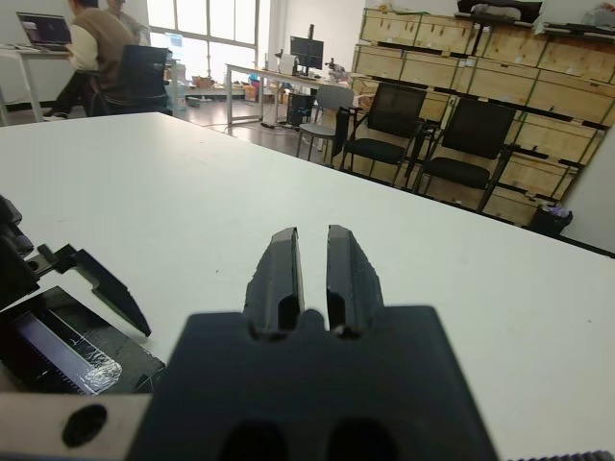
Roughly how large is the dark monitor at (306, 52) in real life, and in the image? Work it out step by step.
Physical size ~ 47.1 cm
Endpoints: (291, 50), (322, 55)
Apparent size = sqrt((322 - 291)**2 + (55 - 50)**2) = 31 px
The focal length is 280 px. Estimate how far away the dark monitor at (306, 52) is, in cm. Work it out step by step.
Depth = focal length * physical size / apparent size = 280 * 47.1 / 31 = 425.4 cm
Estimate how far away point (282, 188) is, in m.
0.52
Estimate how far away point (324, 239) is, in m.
0.39
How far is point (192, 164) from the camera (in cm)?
55.6
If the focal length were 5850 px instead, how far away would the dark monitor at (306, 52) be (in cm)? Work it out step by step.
Depth = focal length * physical size / apparent size = 5850 * 47.1 / 31 = 8888.2 cm
